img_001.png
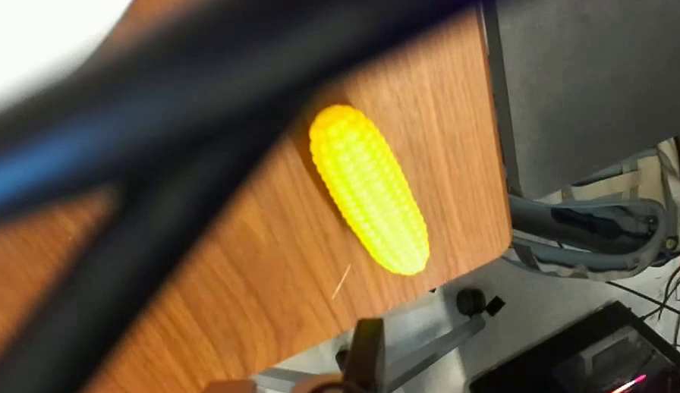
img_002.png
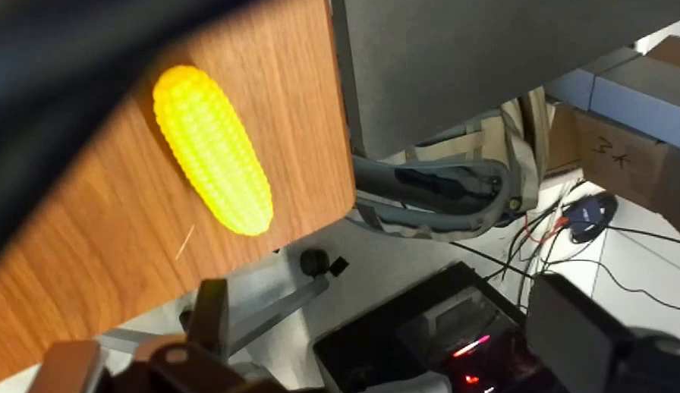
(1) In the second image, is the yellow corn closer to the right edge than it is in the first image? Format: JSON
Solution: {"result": "no"}
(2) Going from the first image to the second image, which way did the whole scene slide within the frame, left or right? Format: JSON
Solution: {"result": "left"}
